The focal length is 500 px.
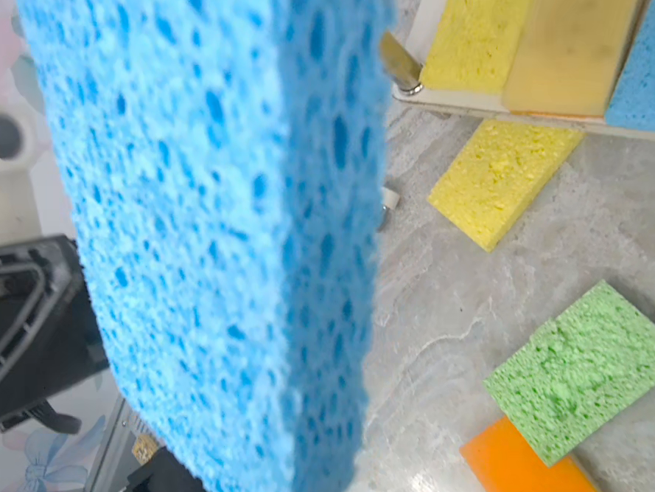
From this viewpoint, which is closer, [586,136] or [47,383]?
[47,383]

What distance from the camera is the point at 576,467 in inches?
14.96

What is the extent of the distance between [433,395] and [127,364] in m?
0.40

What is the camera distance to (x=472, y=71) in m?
0.41

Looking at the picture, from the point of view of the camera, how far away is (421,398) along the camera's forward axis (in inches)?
18.65

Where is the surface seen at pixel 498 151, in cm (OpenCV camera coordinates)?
(14.8, -7.8, 45.8)

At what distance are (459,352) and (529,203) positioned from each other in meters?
0.14

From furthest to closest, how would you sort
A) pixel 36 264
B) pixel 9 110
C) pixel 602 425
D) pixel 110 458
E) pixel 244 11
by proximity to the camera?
pixel 110 458, pixel 602 425, pixel 9 110, pixel 36 264, pixel 244 11

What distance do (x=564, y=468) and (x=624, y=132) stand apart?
0.23 metres

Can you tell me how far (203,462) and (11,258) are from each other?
164mm

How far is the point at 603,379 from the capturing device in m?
0.37

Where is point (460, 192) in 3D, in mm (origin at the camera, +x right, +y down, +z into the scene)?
(119, -46, 472)

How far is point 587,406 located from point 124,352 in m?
0.35

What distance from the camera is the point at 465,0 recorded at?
0.43 meters

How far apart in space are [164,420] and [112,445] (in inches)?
29.68

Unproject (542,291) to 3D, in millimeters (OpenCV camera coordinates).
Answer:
(176, 36, 431)

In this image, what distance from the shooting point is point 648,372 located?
35.9 cm

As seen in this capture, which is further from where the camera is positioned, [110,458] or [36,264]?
[110,458]

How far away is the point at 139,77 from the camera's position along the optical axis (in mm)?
63

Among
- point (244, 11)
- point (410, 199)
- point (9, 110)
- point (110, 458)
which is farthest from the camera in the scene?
point (110, 458)

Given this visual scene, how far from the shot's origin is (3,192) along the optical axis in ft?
0.78

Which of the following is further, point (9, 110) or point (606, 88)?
point (606, 88)

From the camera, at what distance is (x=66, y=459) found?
0.74 metres
